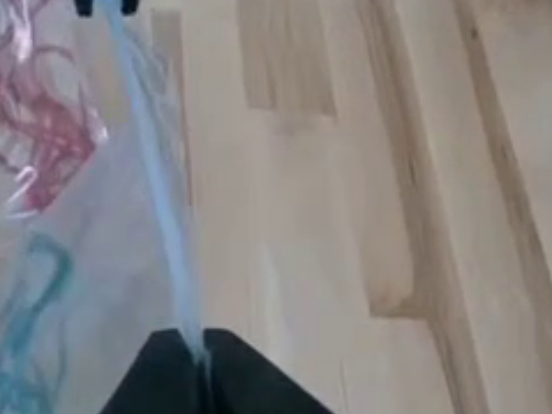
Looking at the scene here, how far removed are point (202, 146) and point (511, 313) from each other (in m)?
0.149

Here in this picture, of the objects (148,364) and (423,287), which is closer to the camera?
(148,364)

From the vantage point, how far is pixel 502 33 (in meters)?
0.432

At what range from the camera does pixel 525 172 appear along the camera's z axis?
1.260 ft

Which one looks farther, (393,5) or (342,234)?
(393,5)

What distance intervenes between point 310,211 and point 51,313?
12.3cm

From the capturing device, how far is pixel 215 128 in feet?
1.127

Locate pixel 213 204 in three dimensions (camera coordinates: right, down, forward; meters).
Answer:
(-0.027, -0.001, 0.322)

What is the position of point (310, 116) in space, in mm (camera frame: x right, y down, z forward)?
(14, -42, 363)

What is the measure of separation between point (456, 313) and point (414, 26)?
16.1 cm

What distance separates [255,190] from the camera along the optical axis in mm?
332

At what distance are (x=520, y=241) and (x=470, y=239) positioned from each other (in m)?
0.025

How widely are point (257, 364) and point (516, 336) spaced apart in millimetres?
262

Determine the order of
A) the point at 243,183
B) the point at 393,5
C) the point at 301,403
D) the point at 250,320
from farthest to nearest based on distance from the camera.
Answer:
the point at 393,5, the point at 243,183, the point at 250,320, the point at 301,403

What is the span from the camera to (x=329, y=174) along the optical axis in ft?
1.144

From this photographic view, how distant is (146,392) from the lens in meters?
0.082

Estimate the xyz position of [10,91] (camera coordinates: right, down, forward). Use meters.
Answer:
(-0.116, -0.051, 0.316)

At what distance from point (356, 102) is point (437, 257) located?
0.085m

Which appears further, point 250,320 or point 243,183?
point 243,183

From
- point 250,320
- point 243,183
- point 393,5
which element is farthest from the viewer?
point 393,5

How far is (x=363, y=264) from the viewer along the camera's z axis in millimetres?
330

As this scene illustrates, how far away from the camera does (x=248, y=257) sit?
31.4 cm

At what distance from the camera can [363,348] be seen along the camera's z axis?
31.0cm
